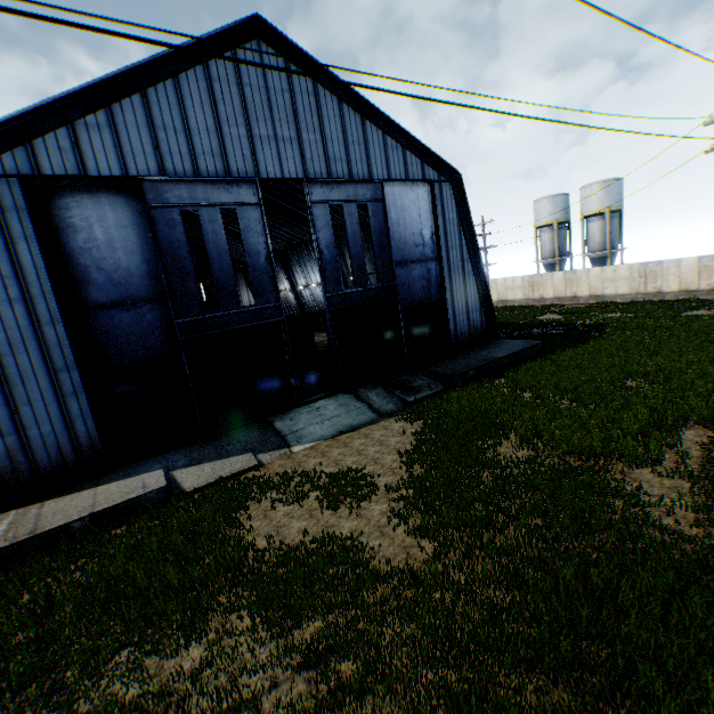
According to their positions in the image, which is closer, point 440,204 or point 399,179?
point 399,179

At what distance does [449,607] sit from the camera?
22.0ft

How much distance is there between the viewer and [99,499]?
1176 cm

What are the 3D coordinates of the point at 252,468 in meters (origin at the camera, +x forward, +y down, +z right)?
(13.70, 4.17, -3.92)

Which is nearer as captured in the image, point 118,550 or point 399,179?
point 118,550

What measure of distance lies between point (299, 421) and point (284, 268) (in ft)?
116

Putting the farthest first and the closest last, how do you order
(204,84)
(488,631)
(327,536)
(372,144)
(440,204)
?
(440,204)
(372,144)
(204,84)
(327,536)
(488,631)

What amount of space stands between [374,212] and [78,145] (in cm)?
1262

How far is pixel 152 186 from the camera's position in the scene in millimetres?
13826

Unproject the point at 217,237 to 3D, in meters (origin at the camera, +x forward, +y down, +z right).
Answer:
(15.24, -5.00, -5.87)

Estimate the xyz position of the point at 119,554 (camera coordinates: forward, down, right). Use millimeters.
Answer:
(9189, 4969, -5976)

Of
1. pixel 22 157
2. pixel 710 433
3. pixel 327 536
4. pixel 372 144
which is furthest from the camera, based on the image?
pixel 372 144

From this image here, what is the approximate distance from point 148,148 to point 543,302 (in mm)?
41234

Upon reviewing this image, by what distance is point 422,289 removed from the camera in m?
21.8

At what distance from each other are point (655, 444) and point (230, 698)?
12.0 m

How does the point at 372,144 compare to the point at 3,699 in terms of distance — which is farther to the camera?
the point at 372,144

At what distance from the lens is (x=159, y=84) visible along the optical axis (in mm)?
13791

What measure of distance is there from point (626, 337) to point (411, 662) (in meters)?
23.7

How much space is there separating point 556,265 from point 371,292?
36944 millimetres

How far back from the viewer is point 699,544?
697 centimetres

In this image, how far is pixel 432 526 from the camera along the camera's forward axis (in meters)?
9.07

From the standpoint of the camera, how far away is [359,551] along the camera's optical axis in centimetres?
828

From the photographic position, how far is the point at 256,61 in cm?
1561
